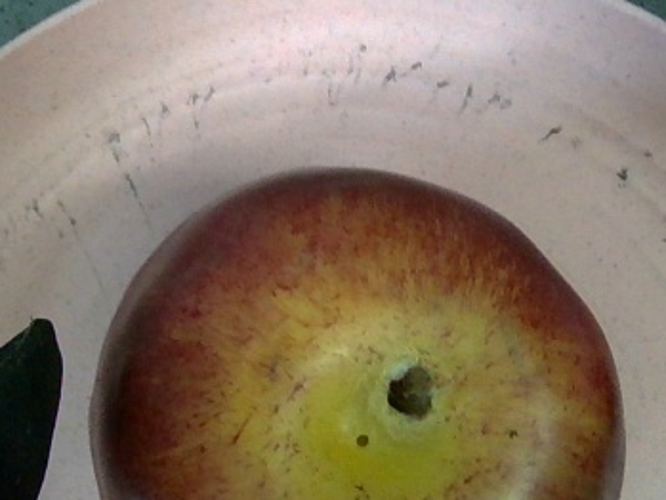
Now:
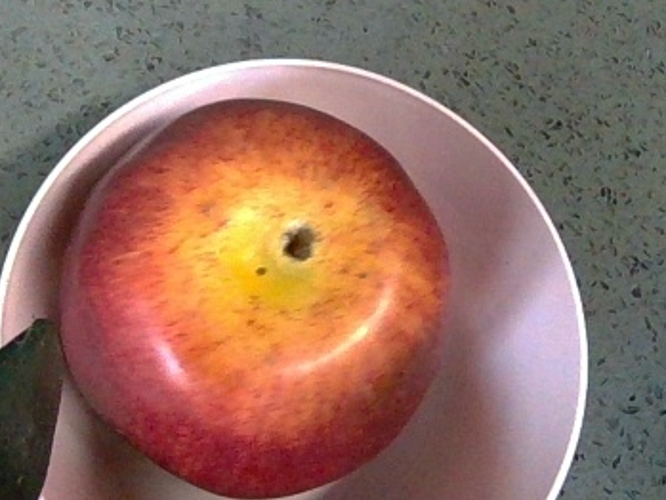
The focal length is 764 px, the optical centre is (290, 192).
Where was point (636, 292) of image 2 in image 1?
out of view
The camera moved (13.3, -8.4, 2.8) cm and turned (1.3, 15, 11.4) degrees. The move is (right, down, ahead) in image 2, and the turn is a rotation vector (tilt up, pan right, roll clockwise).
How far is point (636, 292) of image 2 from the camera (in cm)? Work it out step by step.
Match in image 1: out of view, so can't triangulate
Depth by eye ≈ 21.4 cm
